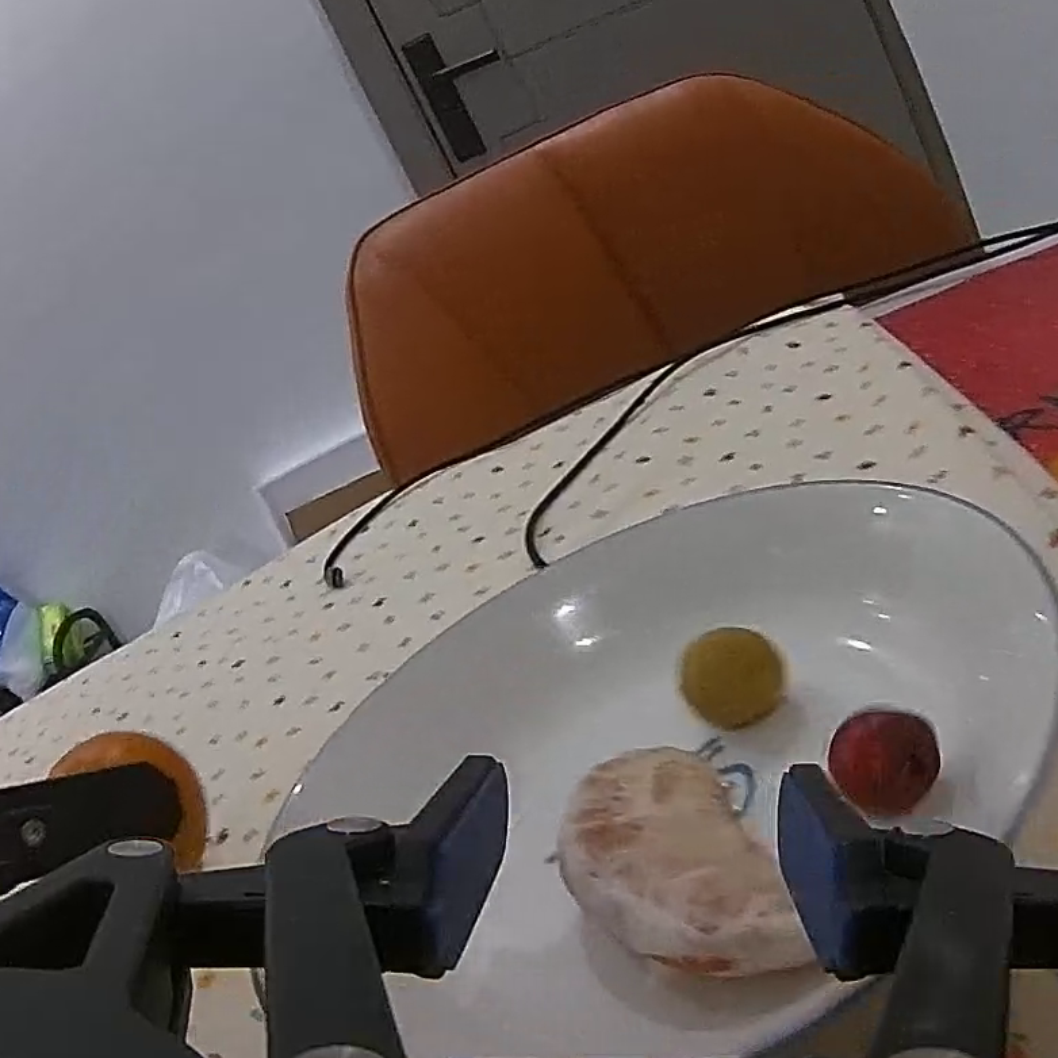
To end up at the white plate near [897, 595], should the yellow-green fruit near [732, 675] be nudged left or right?
[1] left [2] right
Answer:
[2] right
The yellow-green fruit near [732, 675] narrower than 0.042m?
[1] No [2] Yes
Answer:
[2] Yes
